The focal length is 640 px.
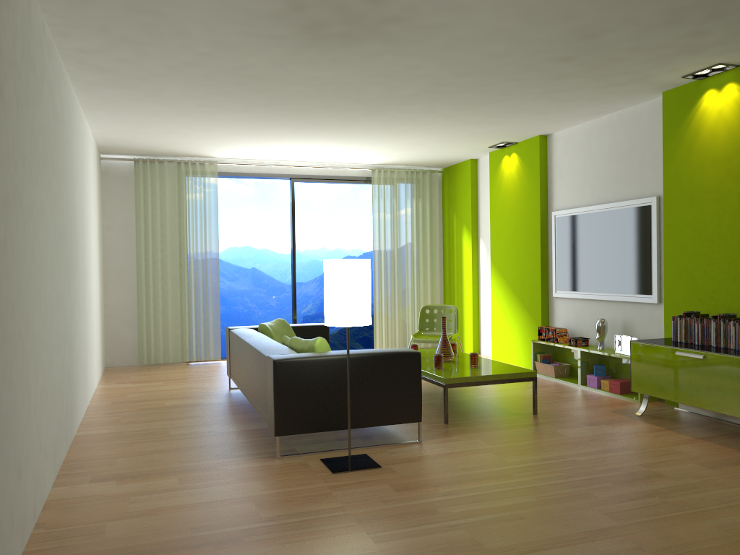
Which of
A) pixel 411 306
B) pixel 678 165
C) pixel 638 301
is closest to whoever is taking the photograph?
pixel 678 165

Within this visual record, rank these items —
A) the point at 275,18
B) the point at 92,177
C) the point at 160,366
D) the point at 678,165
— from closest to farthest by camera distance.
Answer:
1. the point at 275,18
2. the point at 678,165
3. the point at 92,177
4. the point at 160,366

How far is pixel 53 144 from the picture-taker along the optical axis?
3.87m

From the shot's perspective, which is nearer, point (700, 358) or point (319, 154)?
point (700, 358)

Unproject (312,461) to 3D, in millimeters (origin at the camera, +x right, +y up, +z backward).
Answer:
(-355, -1136, -3958)

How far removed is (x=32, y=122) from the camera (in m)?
3.19

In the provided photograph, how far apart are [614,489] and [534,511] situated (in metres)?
0.57

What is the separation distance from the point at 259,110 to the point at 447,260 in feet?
14.1

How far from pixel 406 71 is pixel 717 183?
253cm

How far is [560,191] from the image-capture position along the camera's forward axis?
6.93m

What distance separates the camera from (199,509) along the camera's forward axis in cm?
319

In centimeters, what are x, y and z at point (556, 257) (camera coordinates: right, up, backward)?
(203, 22, -699)

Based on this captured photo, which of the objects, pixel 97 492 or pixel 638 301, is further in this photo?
pixel 638 301

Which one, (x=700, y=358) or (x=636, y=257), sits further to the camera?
(x=636, y=257)

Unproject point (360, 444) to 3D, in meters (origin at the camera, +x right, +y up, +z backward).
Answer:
(-0.07, -1.13, -4.33)

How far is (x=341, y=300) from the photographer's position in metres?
3.74

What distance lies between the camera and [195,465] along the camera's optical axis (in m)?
3.92

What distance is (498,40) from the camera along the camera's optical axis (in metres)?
4.10

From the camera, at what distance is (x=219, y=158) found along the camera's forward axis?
8.31 metres

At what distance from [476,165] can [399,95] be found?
348cm

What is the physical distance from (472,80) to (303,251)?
10.4m

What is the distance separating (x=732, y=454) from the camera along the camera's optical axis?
3.96 metres

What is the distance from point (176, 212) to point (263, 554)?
6.11 m
